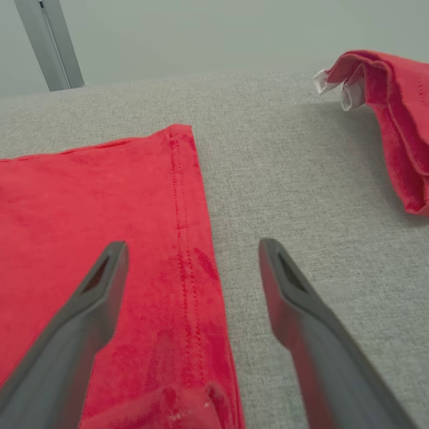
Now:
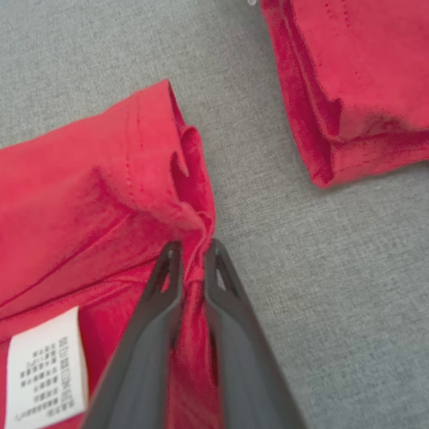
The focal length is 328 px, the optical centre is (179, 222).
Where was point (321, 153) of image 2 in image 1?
[413, 192]
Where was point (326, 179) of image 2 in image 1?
[417, 208]
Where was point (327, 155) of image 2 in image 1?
[419, 191]
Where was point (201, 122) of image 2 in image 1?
[310, 170]
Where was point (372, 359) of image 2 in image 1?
out of view
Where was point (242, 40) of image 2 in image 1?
[337, 131]
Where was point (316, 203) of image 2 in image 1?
[406, 231]
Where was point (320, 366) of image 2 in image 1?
[423, 342]
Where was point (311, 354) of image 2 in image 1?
[414, 332]
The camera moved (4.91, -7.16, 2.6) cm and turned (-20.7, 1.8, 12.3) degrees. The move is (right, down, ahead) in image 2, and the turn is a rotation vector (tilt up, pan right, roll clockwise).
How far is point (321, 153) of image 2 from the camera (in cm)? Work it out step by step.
In image 1: (413, 192)
Lens distortion: small
With the camera's turn undone = (413, 192) rotated by (20.7, -1.8, -12.3) degrees = (402, 9)
Shift in y = 9 - 153 = -144 px
Pixels from centre = 9 - 222 = -213 px
Depth = (focal length * move down - pixels from centre * move ahead) / shift = (328 * (-7.16) - (-213) * 2.6) / (-144) = (-2348.48 - (-553.8)) / (-144) = -1794.68 / (-144) = 12.5 cm
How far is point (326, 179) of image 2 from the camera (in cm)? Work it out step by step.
In image 1: (417, 208)
Lens distortion: small
With the camera's turn undone = (417, 208) rotated by (20.7, -1.8, -12.3) degrees = (405, 28)
Shift in y = 28 - 179 = -151 px
Pixels from centre = 28 - 222 = -194 px
Depth = (focal length * move down - pixels from centre * move ahead) / shift = (328 * (-7.16) - (-194) * 2.6) / (-151) = (-2348.48 - (-504.4)) / (-151) = -1844.08 / (-151) = 12.2 cm
